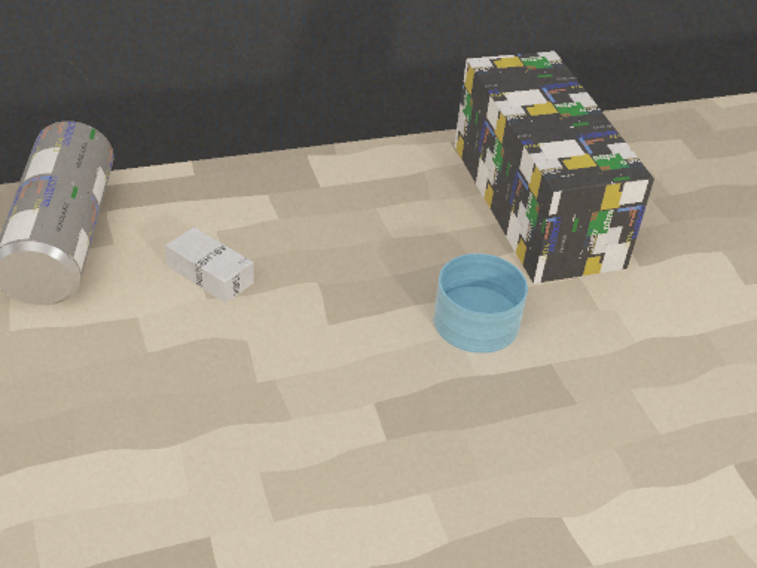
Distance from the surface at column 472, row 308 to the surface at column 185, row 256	7 inches
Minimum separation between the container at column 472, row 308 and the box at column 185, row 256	5 inches
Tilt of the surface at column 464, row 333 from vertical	0 deg
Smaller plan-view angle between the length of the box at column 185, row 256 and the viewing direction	56 deg
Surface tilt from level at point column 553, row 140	0 deg
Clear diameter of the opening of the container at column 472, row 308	2 inches
